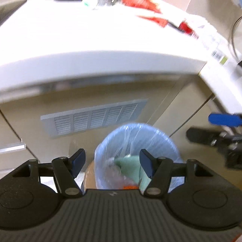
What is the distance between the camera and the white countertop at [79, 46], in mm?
125 millimetres.
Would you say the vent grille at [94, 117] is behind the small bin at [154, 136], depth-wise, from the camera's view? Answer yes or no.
No.
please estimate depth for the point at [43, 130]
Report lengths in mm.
248 millimetres.
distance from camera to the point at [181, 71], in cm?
22.1 centimetres.
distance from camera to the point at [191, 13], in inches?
12.7 inches.
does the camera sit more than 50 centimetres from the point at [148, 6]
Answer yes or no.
No.
